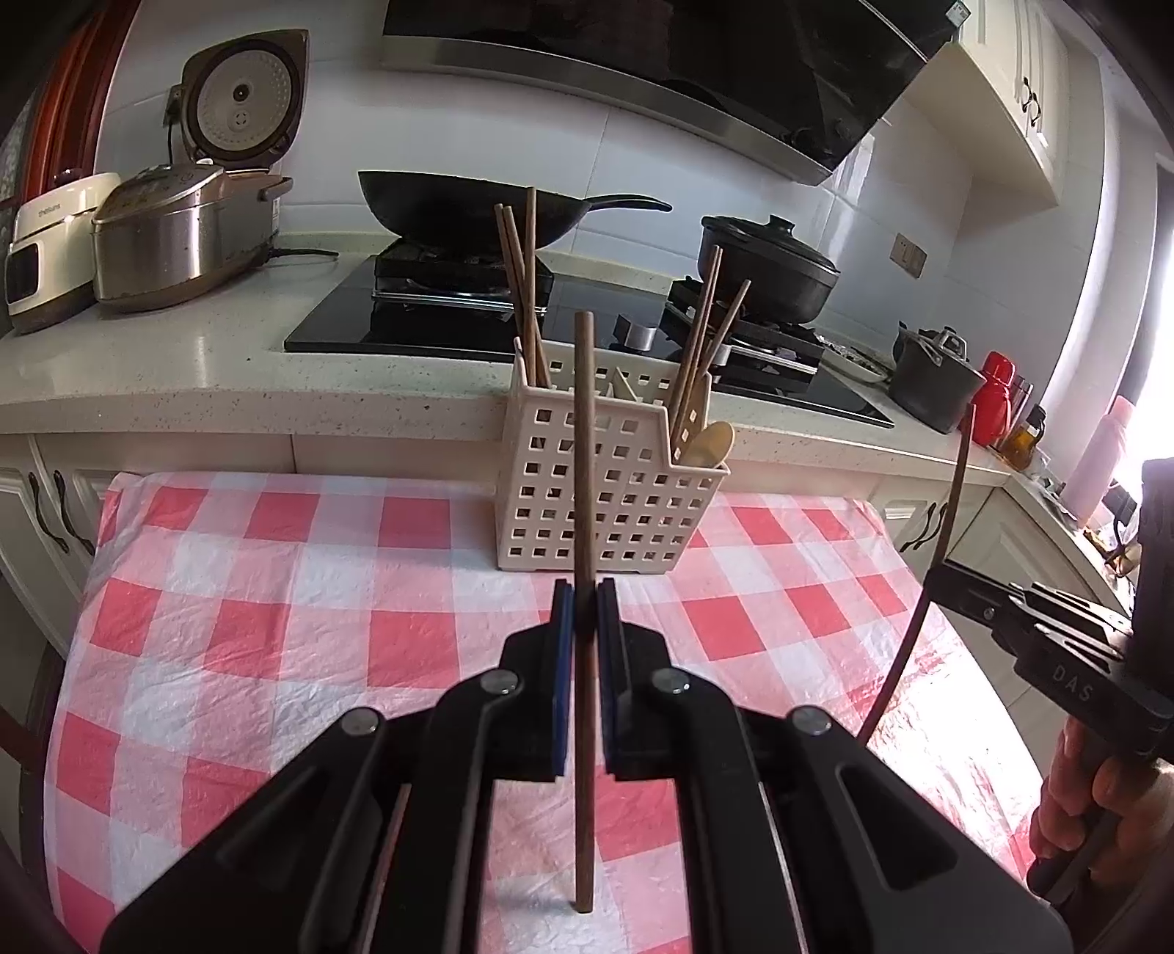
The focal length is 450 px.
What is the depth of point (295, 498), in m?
0.319
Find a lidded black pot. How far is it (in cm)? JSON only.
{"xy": [764, 272], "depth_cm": 56.0}
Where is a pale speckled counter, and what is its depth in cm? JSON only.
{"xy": [221, 375], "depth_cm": 26.9}
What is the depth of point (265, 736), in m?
0.171
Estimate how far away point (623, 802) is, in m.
0.202
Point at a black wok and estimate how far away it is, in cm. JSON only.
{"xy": [456, 206], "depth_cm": 38.8}
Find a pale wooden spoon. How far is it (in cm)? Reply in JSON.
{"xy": [712, 445], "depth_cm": 29.9}
